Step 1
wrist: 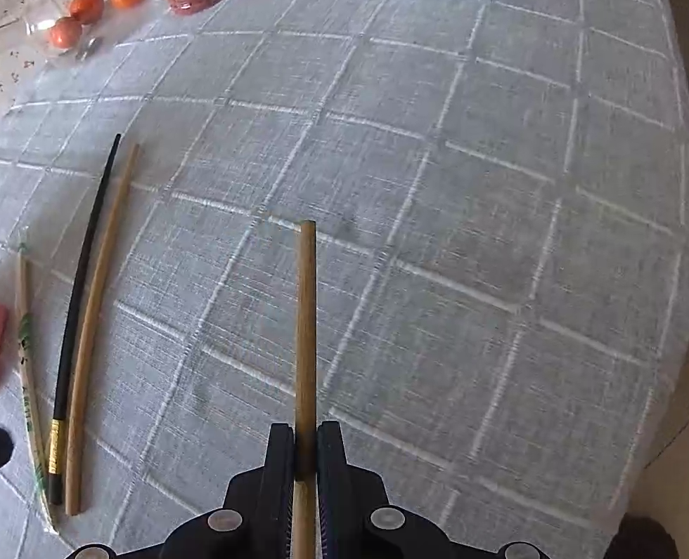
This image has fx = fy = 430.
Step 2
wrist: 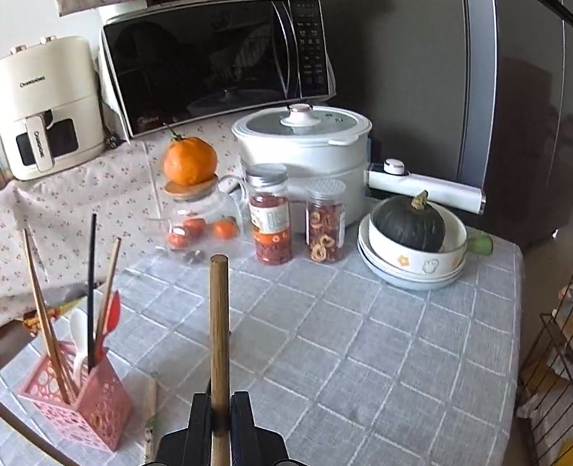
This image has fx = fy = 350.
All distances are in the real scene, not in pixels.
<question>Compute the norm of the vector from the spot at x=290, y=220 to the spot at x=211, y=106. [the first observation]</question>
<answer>Approx. 11.2 centimeters</answer>
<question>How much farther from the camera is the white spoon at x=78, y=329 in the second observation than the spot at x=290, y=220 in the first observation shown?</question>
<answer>5.7 centimeters</answer>
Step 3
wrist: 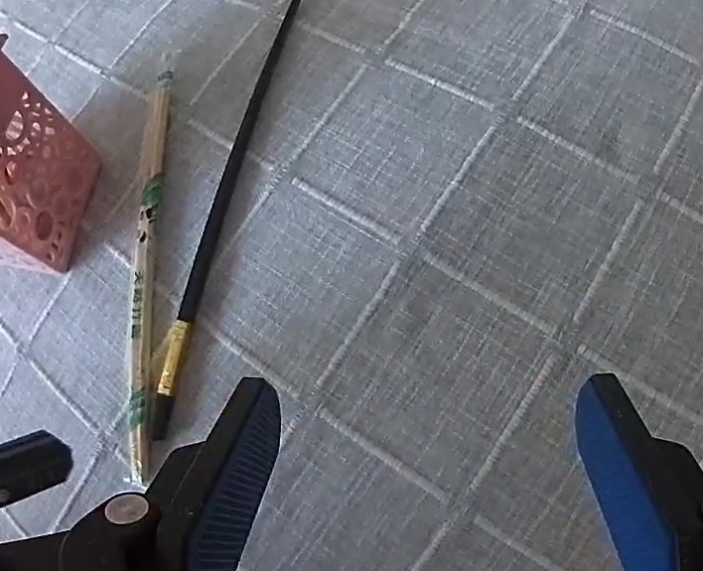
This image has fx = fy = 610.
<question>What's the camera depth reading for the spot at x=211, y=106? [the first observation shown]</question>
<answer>Approx. 26.0 centimeters</answer>
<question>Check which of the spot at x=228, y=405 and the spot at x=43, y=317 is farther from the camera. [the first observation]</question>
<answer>The spot at x=43, y=317</answer>
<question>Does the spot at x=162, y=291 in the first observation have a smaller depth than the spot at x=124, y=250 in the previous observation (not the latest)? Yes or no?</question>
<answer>Yes</answer>
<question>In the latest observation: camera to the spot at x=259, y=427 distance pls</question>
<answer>Approx. 11.2 centimeters</answer>
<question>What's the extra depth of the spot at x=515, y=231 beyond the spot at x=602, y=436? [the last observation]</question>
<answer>Approx. 13.3 centimeters</answer>
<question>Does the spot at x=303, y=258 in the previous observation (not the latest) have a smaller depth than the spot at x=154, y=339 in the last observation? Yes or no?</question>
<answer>No</answer>
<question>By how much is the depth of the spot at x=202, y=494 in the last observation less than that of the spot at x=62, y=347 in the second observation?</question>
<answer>20.3 centimeters</answer>
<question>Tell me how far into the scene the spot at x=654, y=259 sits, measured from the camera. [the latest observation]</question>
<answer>Approx. 21.6 centimeters</answer>
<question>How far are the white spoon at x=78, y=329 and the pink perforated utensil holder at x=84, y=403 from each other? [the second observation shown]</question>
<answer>Approx. 7.0 centimeters</answer>
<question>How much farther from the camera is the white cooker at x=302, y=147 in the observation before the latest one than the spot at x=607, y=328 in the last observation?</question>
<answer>28.9 centimeters</answer>
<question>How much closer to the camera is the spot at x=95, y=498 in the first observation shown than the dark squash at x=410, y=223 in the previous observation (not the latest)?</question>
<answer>26.6 centimeters</answer>
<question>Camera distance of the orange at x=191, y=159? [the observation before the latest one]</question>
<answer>Approx. 48.2 centimeters</answer>
